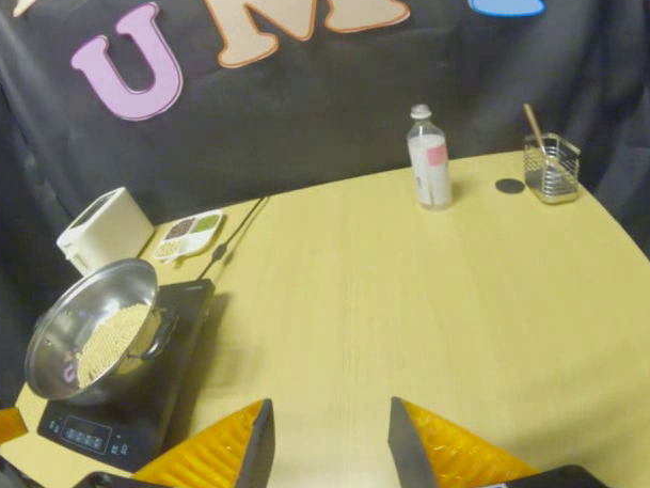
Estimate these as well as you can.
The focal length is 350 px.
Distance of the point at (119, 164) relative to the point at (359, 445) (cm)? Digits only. 84.7
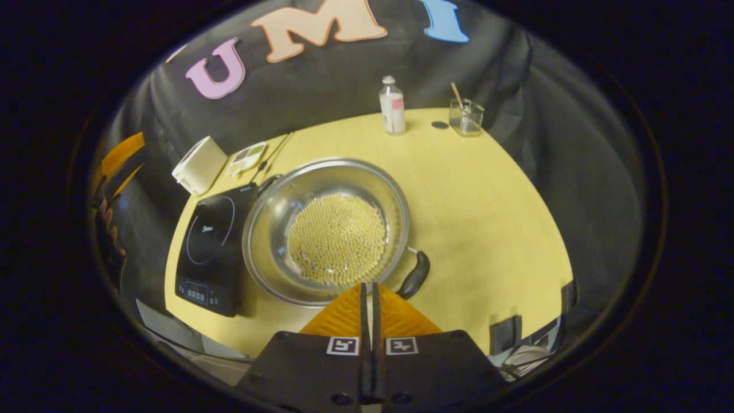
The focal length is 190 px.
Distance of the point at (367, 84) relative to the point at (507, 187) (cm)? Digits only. 54.8
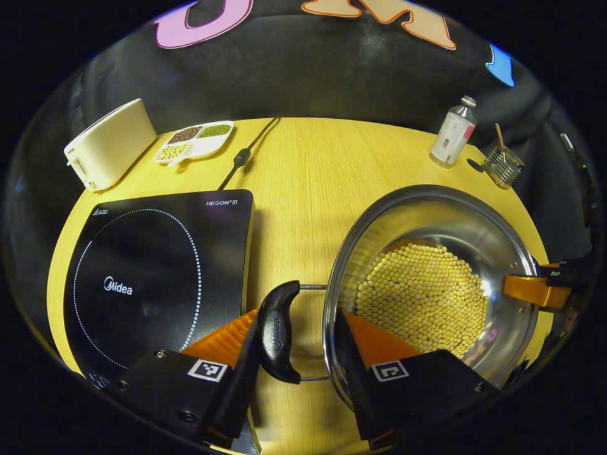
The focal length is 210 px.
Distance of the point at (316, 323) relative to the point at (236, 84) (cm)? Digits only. 49.9
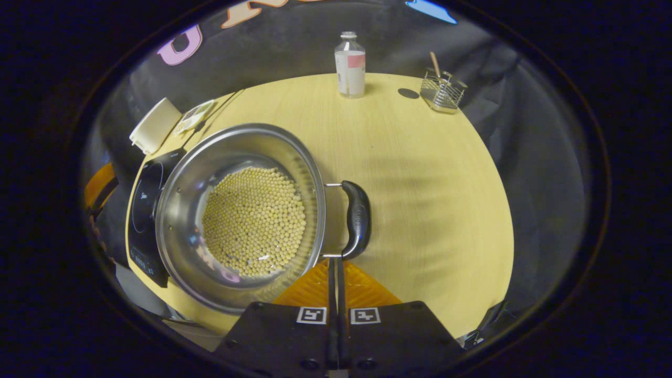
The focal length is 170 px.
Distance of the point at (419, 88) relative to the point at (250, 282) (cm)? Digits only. 63.9
